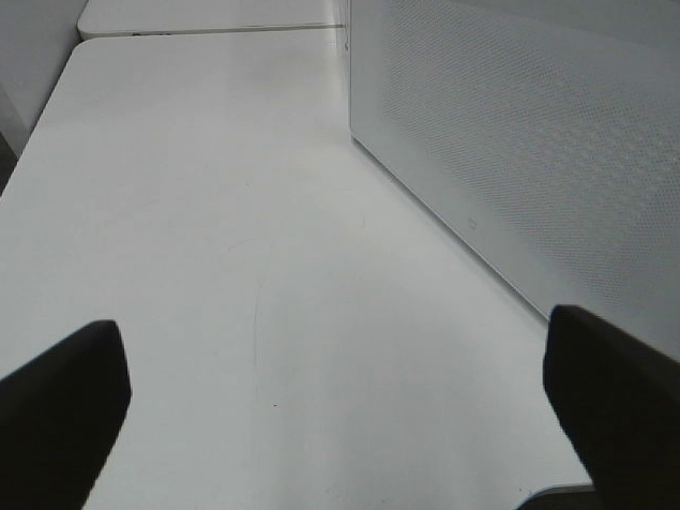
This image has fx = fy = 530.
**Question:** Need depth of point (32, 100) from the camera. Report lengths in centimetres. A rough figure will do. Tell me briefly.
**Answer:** The camera sees point (32, 100) at a depth of 57 cm.

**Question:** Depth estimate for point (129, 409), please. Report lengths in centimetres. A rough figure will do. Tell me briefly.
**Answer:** In this image, the depth of point (129, 409) is roughly 37 cm.

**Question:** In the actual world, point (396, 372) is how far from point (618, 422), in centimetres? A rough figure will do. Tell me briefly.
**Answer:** The real-world distance between point (396, 372) and point (618, 422) is approximately 29 cm.

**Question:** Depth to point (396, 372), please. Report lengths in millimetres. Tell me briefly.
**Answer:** The distance from the camera to point (396, 372) is 383 mm.

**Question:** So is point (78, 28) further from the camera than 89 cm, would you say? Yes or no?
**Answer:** no

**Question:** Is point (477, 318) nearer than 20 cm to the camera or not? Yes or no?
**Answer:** no

